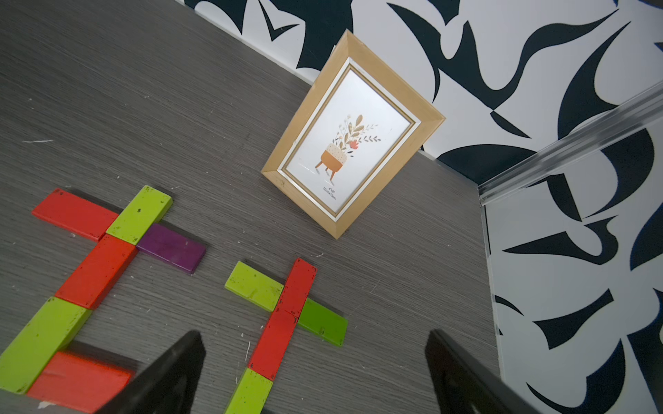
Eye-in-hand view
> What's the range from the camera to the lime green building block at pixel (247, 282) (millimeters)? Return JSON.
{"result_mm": 258}
